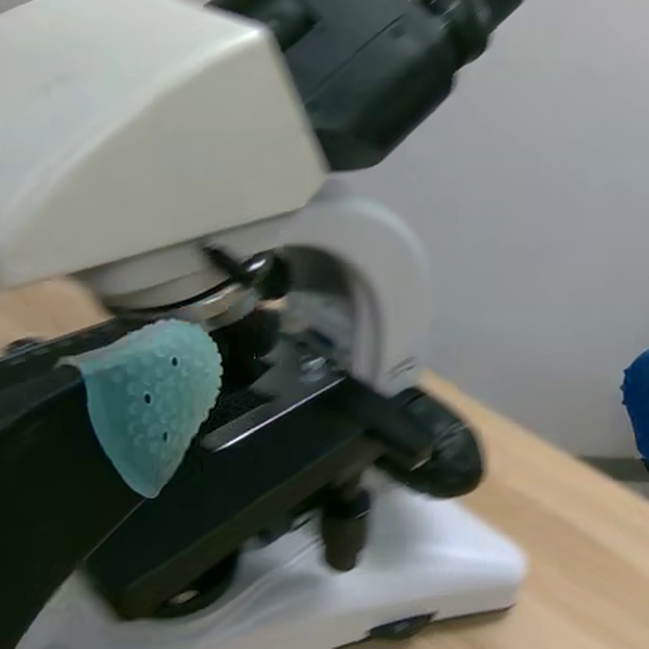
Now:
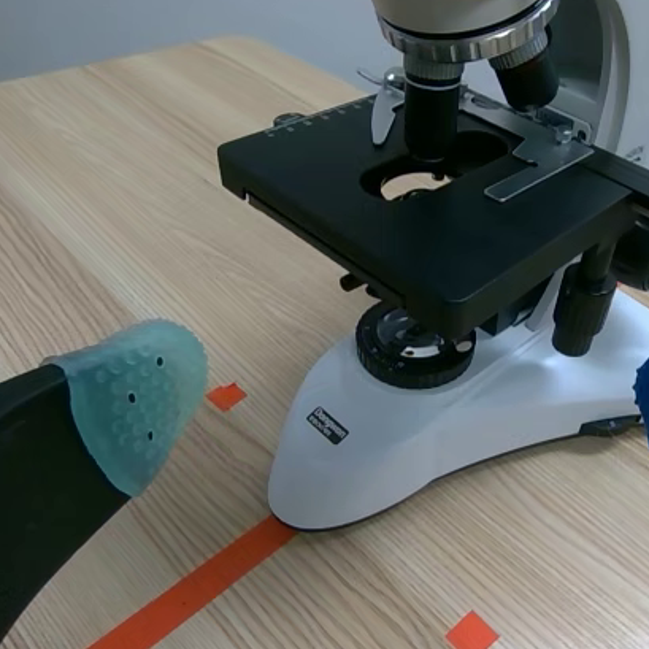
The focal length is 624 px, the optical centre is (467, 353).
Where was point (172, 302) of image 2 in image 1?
out of view
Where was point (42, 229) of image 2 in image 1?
out of view
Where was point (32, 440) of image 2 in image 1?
on the gripper
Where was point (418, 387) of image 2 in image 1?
[170, 615]
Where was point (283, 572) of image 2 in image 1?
out of view
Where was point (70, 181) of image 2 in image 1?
out of view
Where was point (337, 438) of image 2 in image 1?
out of view
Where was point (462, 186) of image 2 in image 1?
hidden
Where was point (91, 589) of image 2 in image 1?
out of view
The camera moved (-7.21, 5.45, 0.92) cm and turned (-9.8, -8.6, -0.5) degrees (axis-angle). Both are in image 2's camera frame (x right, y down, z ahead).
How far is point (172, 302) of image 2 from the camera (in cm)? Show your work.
Same point in image 1: out of view, so can't triangulate
Depth ≈ 46.3 cm
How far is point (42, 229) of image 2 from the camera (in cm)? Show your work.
Same point in image 1: out of view, so can't triangulate
Depth ≈ 51.0 cm
